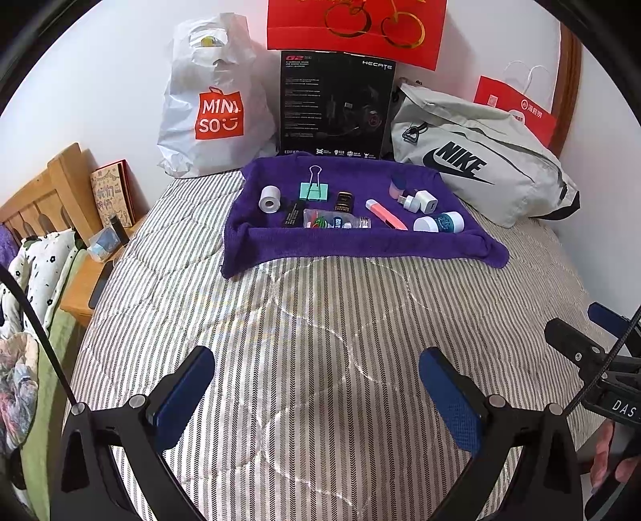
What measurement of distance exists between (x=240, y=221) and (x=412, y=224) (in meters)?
0.236

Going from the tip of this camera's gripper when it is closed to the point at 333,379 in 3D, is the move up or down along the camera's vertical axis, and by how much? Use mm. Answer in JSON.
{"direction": "down", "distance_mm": 52}

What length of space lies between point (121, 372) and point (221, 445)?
133 mm

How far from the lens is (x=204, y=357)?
0.315 ft

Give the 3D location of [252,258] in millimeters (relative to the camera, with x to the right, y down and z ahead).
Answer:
(-74, -22, 274)

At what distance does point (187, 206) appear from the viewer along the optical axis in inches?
14.03

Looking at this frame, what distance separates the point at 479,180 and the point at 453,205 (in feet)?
0.302

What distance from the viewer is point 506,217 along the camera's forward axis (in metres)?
0.348

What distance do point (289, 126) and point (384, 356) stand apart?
431mm

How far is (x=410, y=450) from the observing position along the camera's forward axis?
15.7 cm

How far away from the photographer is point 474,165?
33.8 cm

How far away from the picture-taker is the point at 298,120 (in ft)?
1.318

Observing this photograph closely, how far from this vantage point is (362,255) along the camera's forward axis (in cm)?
29.1

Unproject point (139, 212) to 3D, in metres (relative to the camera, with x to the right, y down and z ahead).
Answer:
(-0.579, -0.214, 0.631)

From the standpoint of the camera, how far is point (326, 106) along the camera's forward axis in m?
0.380

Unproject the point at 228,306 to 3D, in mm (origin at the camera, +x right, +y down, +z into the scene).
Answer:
(-91, 30, 242)

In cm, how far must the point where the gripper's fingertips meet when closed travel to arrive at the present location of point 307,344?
9.3

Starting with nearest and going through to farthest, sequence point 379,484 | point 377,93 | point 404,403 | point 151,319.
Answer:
point 379,484 < point 404,403 < point 151,319 < point 377,93

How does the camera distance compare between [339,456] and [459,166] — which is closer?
[339,456]

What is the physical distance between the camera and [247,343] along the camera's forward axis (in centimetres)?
21.8

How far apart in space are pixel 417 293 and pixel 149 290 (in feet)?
1.039

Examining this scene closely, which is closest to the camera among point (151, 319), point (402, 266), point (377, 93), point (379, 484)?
point (379, 484)

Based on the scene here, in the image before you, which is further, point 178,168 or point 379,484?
point 178,168

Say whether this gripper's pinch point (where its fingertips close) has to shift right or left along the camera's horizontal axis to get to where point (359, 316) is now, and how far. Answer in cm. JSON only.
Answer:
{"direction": "right", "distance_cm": 4.3}

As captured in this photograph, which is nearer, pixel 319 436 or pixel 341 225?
pixel 319 436

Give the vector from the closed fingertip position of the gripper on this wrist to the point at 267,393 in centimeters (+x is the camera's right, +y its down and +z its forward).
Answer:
(-4.1, 6.2, 5.8)

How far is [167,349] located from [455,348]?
290 millimetres
